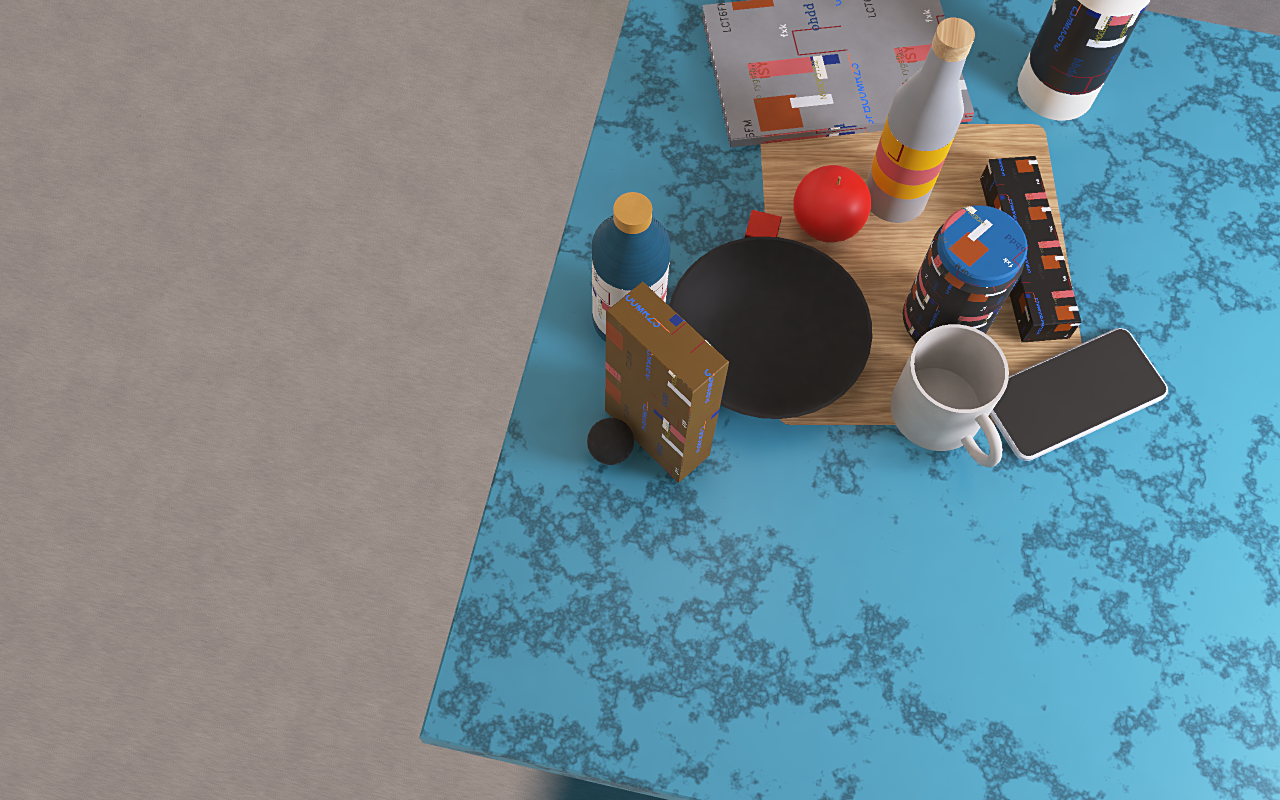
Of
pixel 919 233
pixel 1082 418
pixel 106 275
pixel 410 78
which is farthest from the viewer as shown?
pixel 410 78

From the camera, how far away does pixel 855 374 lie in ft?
3.652

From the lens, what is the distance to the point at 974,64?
1.303 meters

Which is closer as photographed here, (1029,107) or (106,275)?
(1029,107)

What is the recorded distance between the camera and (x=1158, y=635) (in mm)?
1070

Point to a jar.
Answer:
(966, 271)

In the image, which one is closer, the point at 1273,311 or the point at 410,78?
the point at 1273,311

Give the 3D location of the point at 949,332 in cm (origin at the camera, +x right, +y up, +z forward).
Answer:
(25.9, 5.6, 109.6)

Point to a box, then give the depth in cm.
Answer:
(662,380), 97.5 cm

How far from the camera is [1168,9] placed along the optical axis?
2.246 metres

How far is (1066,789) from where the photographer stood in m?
1.017

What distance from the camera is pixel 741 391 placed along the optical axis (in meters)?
1.140

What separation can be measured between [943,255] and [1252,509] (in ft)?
1.159

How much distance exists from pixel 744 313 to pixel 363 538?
33.26 inches

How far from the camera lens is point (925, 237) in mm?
1218

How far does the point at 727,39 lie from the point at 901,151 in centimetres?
25.5

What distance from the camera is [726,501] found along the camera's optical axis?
110.6 centimetres

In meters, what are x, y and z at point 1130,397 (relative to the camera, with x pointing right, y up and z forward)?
(0.429, 0.002, 1.148)

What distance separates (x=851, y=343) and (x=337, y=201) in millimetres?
1141
